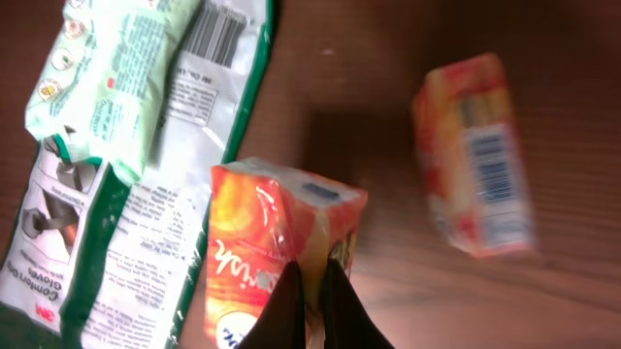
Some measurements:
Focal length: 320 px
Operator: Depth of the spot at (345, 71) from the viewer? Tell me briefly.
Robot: The spot at (345, 71) is at a depth of 179 mm.
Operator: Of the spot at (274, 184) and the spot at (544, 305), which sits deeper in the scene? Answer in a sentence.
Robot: Depth comparison of the spot at (274, 184) and the spot at (544, 305): the farther is the spot at (544, 305).
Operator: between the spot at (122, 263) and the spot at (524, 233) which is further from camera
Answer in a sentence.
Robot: For the spot at (122, 263) versus the spot at (524, 233), the deeper object is the spot at (122, 263).
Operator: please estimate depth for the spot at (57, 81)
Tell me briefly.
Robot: The spot at (57, 81) sits 176 mm from the camera.
